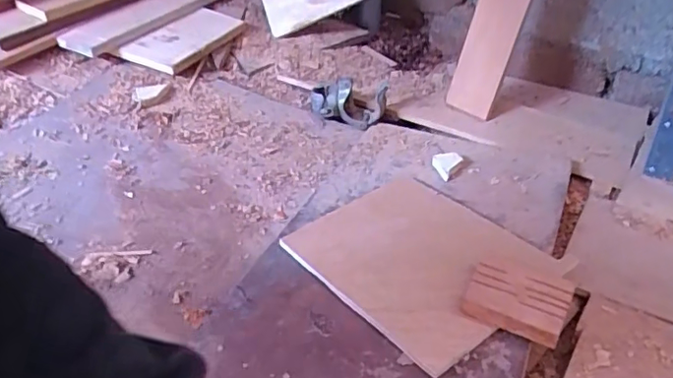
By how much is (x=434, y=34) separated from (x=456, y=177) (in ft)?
1.663

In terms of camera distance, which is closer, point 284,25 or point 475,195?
point 475,195

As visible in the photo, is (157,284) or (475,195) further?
(475,195)

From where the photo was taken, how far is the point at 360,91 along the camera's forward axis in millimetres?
1022

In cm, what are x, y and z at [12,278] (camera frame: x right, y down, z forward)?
(-18.8, 5.2, 32.9)

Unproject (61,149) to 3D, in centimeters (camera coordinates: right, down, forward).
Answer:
(-42.8, -6.2, 88.2)

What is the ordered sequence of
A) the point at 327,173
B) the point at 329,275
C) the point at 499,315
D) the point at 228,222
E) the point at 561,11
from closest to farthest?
the point at 499,315 → the point at 329,275 → the point at 228,222 → the point at 327,173 → the point at 561,11

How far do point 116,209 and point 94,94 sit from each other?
0.335 m

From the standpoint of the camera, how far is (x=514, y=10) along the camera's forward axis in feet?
2.835

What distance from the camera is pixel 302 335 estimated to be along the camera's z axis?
0.595 m

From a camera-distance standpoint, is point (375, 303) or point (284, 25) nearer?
point (375, 303)

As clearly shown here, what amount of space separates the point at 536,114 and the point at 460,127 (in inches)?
5.89

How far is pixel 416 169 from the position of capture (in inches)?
33.25

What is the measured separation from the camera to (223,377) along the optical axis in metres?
0.558

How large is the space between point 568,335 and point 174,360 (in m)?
0.488

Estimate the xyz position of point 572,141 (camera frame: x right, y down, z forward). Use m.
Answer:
(0.390, -0.079, 0.939)

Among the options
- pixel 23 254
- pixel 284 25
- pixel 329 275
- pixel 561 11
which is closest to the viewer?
pixel 23 254

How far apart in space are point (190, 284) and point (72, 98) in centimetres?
52.8

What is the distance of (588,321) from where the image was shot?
0.613m

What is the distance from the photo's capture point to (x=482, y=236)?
0.699m

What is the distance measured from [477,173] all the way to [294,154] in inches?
11.14

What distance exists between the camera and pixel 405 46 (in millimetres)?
1201

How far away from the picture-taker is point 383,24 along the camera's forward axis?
1.173 meters
